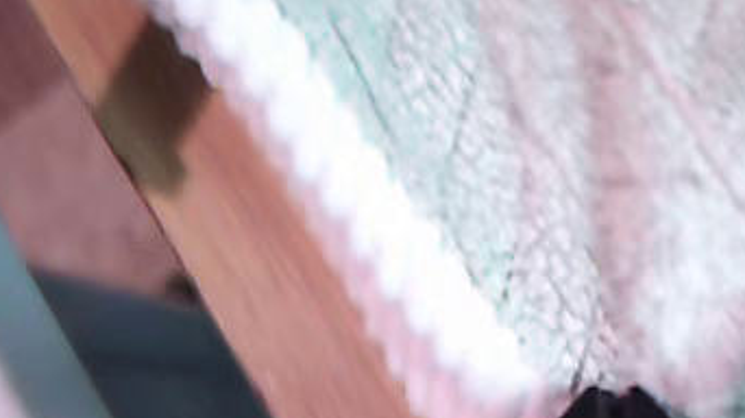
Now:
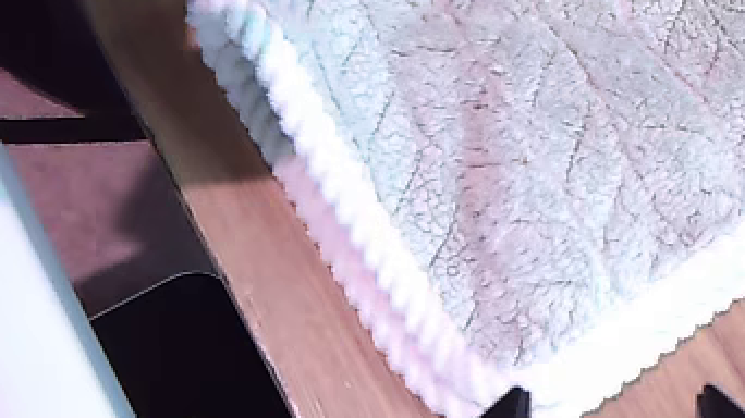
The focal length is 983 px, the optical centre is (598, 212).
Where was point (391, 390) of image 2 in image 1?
out of view
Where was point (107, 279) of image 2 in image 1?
hidden
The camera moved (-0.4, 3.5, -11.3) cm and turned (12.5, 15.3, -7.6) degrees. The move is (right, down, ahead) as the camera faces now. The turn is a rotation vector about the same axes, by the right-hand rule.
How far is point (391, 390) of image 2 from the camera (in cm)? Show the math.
Same point in image 1: out of view, so can't triangulate
Depth by eye ≈ 22.7 cm
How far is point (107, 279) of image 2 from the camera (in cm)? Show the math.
Same point in image 1: hidden, so can't triangulate
Depth by eye ≈ 99.3 cm
